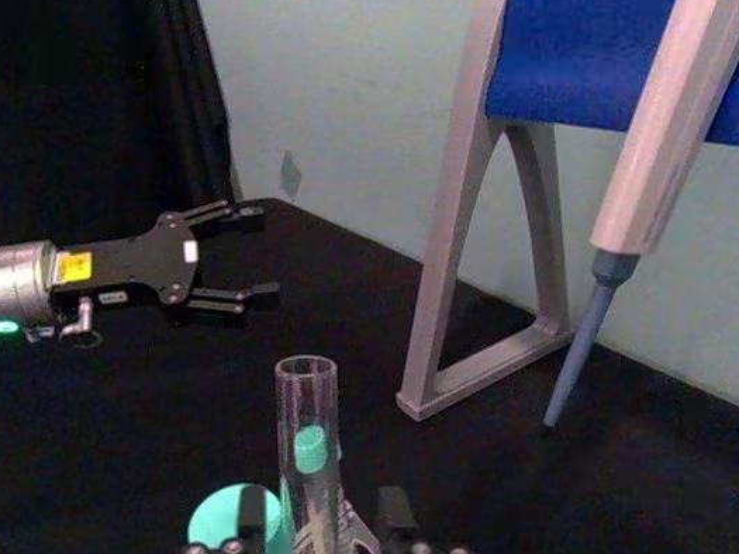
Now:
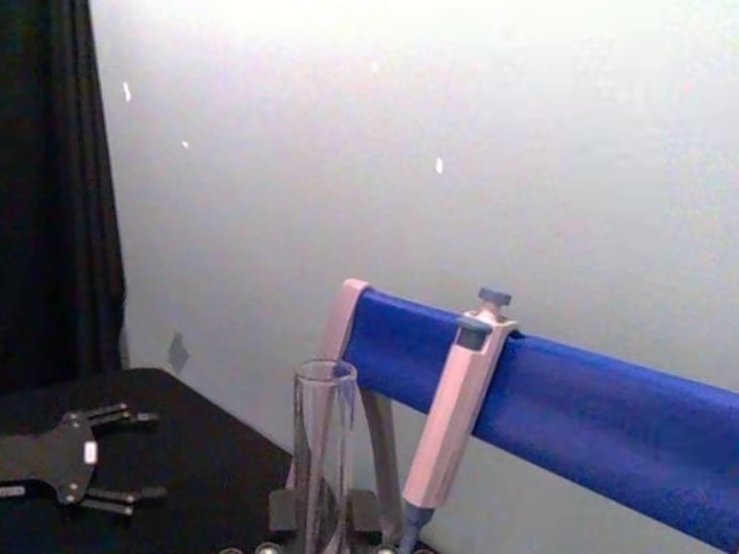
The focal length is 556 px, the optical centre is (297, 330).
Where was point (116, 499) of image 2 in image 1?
[224, 298]
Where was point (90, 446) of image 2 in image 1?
[190, 245]
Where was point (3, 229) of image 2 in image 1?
[91, 63]
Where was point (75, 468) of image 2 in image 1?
[176, 269]
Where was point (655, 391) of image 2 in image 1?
out of view
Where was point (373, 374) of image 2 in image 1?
[531, 102]
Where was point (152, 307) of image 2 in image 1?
[257, 128]
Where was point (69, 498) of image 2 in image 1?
[172, 298]
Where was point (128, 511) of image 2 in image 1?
[238, 309]
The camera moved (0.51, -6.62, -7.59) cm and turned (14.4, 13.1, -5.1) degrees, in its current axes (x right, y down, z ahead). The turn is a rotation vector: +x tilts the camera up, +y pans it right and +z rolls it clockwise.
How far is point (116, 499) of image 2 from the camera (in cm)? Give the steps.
In image 1: (224, 298)
Lens distortion: small
Corrected for the turn = (224, 298) rotated by (-14.4, -13.1, 5.1) degrees = (82, 429)
Parallax in y = 429 - 499 = -70 px
Pixels from centre = 429 - 330 = 99 px
Depth = (focal length * move down - pixels from centre * move ahead) / parallax = (556 * (-6.62) - 99 * (-7.59)) / (-70) = (-3680.72 - (-751.41)) / (-70) = -2929.31 / (-70) = 41.8 cm
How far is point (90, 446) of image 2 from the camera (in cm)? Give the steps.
In image 1: (190, 245)
Lens distortion: small
Corrected for the turn = (190, 245) rotated by (-14.4, -13.1, 5.1) degrees = (53, 369)
Parallax in y = 369 - 446 = -77 px
Pixels from centre = 369 - 330 = 39 px
Depth = (focal length * move down - pixels from centre * move ahead) / parallax = (556 * (-6.62) - 39 * (-7.59)) / (-77) = (-3680.72 - (-296.01)) / (-77) = -3384.71 / (-77) = 44.0 cm
